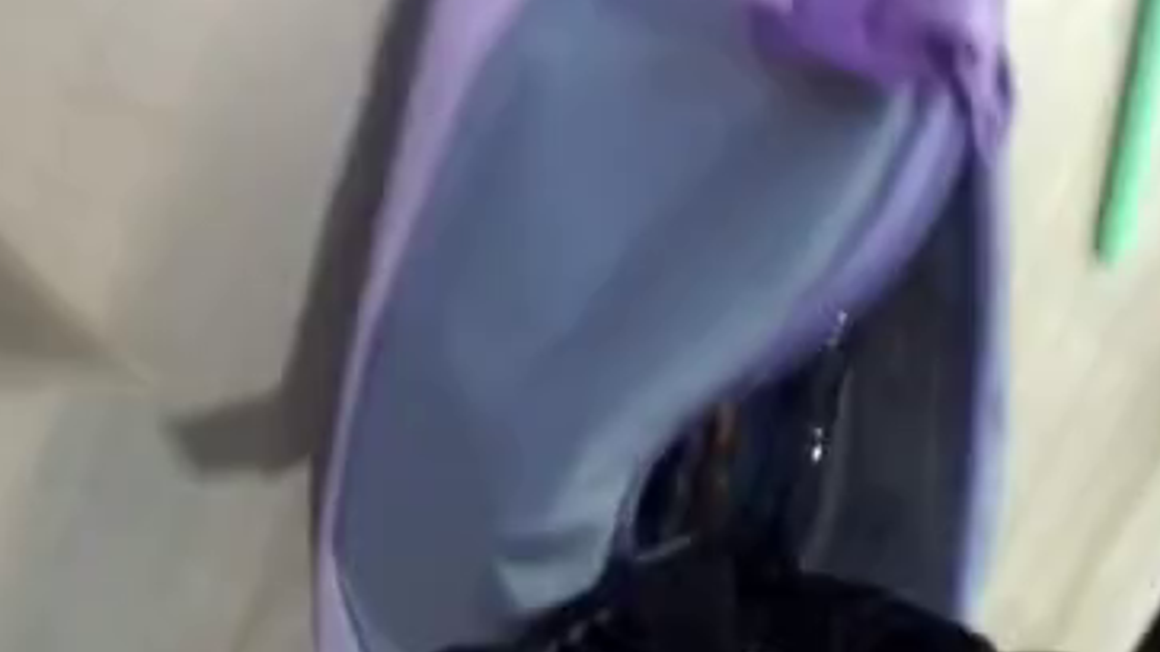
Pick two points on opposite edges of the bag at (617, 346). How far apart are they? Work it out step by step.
True span ≈ 11.0 cm
Opposite edges: (353, 346), (998, 346)
Apparent span = 998 − 353 = 645 px
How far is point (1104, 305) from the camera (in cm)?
40.4
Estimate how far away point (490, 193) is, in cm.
18.7
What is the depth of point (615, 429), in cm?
19.0
